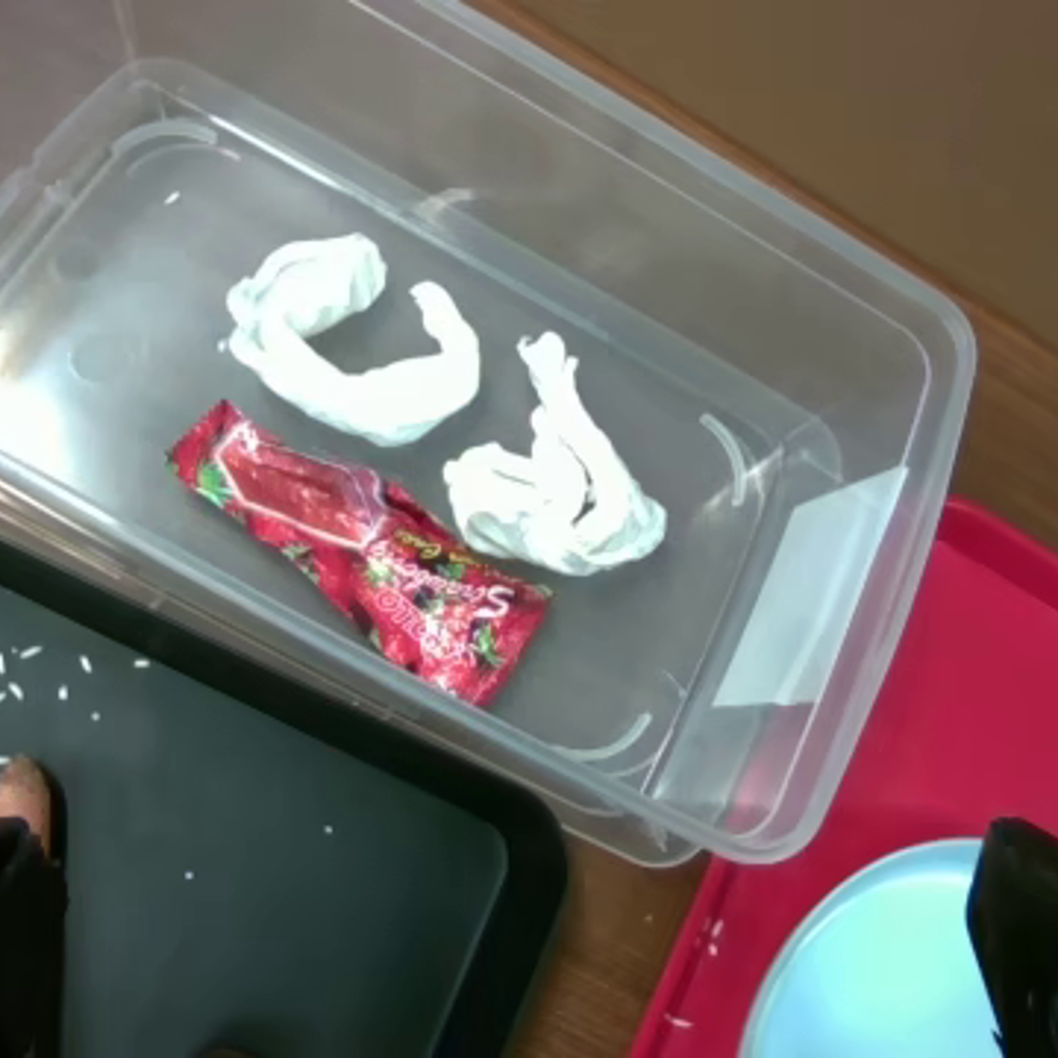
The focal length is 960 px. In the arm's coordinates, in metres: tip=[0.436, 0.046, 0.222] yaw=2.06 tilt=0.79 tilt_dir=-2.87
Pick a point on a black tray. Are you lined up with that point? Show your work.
Black tray: at (321, 871)
Going straight down, the gripper lands at: (351, 845)
Error right in the image ≈ -0.009 m
Error up in the image ≈ -0.008 m
Image right, in the arm's axes = (cos(yaw), sin(yaw)) = (cos(2.06), sin(2.06)) = (-0.470, 0.883)
Image up, in the arm's axes = (-sin(yaw), cos(yaw)) = (-0.883, -0.470)
Move = error right × image right + error up × image up = -0.009 × (-0.470, 0.883) + (-0.008) × (-0.883, -0.470) = (0.011, -0.004) m
Target = tip + move = (0.436, 0.046) + (0.011, -0.004) = (0.447, 0.042) m
Distance to move = √(0.011² + (-0.004)²) = 0.012 m
Lined up (within 0.02 m)? 0.012 < 0.02, so yes
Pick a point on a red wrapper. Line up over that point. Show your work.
Red wrapper: at (433, 603)
Going straight down, the gripper lands at: (351, 845)
Error right in the image ≈ 0.022 m
Error up in the image ≈ 0.079 m
Image right, in the arm's axes = (cos(yaw), sin(yaw)) = (cos(2.06), sin(2.06)) = (-0.470, 0.883)
Image up, in the arm's axes = (-sin(yaw), cos(yaw)) = (-0.883, -0.470)
Move = error right × image right + error up × image up = 0.022 × (-0.470, 0.883) + 0.079 × (-0.883, -0.470) = (-0.080, -0.018) m
Target = tip + move = (0.436, 0.046) + (-0.080, -0.018) = (0.356, 0.028) m
Distance to move = √((-0.080)² + (-0.018)²) = 0.082 m
Lined up already (within 0.02 m)? 0.082 ≥ 0.02, so no
